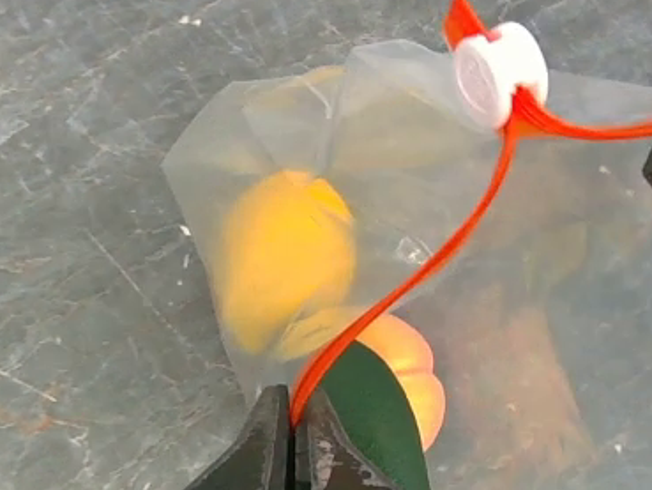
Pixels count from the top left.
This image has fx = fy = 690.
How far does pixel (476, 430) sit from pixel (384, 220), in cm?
13.9
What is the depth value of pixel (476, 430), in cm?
41.1
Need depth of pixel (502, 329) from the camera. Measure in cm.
43.2
